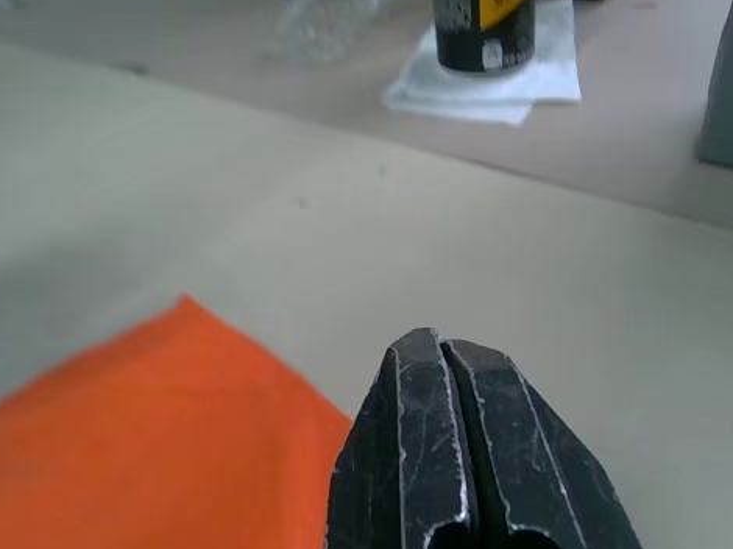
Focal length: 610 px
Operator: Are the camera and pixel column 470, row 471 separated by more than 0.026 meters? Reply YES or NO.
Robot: YES.
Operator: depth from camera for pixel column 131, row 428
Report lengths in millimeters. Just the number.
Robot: 180
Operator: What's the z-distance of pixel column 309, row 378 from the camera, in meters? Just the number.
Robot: 0.176
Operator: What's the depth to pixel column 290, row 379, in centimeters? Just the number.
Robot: 18.1
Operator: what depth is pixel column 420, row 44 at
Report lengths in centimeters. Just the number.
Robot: 35.4
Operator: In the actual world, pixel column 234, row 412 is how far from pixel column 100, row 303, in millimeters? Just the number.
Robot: 72
